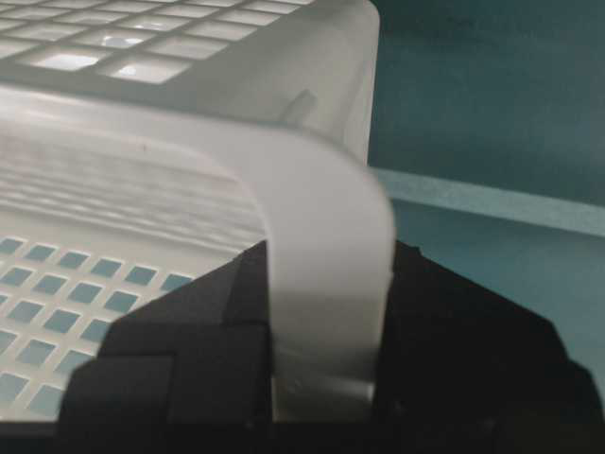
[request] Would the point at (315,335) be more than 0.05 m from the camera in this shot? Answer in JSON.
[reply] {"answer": true}
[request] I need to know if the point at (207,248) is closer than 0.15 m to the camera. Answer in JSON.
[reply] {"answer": false}
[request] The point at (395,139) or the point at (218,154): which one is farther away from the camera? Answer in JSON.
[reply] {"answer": "point at (395,139)"}
